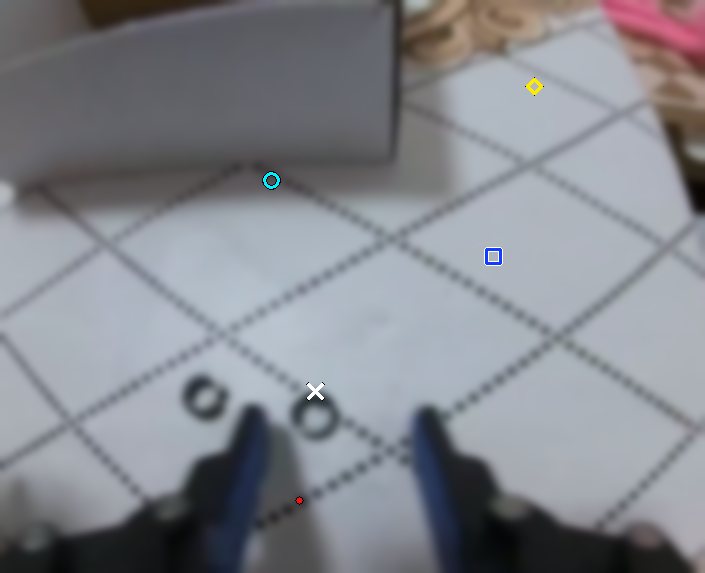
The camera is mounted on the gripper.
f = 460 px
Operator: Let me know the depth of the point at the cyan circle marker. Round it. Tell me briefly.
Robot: About 17 cm from the camera.
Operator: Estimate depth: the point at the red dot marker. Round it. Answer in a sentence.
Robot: I'd say 12 cm.
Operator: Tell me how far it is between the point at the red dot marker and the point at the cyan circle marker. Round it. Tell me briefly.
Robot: Estimated: 11 cm.
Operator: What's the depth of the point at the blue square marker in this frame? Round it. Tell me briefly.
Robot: 15 cm from the camera.
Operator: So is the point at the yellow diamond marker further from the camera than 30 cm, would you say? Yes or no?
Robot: No.
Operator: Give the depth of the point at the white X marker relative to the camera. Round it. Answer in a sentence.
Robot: It's about 14 cm away.
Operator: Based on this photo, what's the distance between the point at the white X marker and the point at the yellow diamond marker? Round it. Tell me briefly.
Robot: roughly 16 cm
